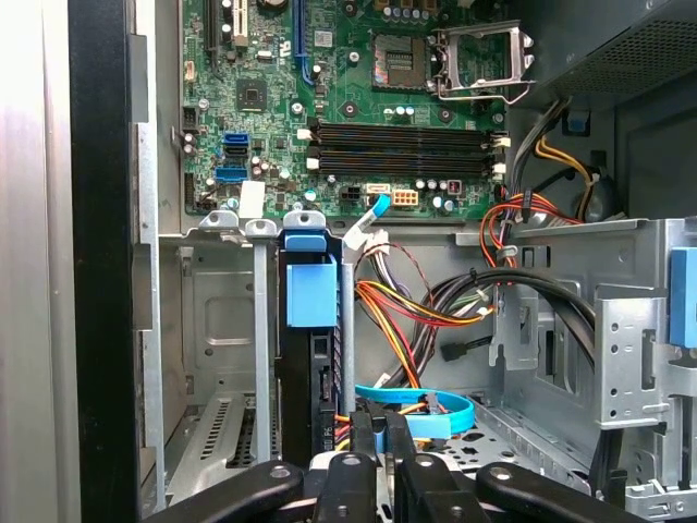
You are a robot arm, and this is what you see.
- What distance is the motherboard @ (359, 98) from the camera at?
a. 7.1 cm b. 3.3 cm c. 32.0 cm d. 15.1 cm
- c
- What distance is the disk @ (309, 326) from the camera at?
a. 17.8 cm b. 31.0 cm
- a
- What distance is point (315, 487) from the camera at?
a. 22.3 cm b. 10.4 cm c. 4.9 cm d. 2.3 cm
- b
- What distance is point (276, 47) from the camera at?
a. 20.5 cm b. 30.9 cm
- b
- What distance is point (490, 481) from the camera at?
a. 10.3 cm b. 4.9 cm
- a
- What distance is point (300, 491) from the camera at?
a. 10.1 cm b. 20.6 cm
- a
